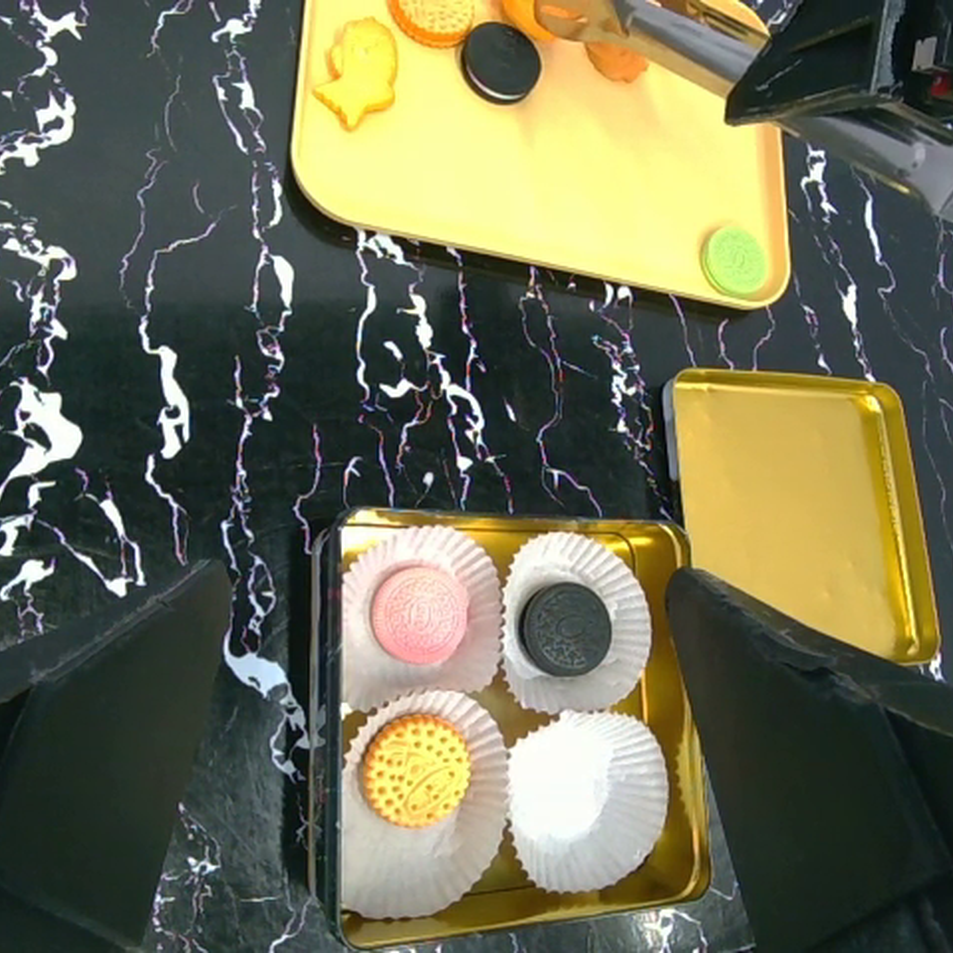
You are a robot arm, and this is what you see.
tool tip to the yellow tray located at [606, 179], distance please
Give it in cm. Roughly is fine. Digits only.
Answer: 38
If I wanted my jaws lined up with the gold tin located at [674, 874], how far would I slide sideways? Give it in cm. Roughly is fine. Digits only. Count right as positive.
Answer: 10
How far are the pincers' tips from the orange cookie located at [417, 765]? Give it in cm. Roughly is fine. Digits only.
Answer: 22
Tell me how far the end effector's fingertips are from the pink cookie located at [421, 600]. Give it in cm. Roughly is fine. Digits only.
Answer: 21
Looking at this photo, what's the depth of the gold tin located at [674, 874]? Give it in cm. Roughly is fine. Digits only.
Answer: 35
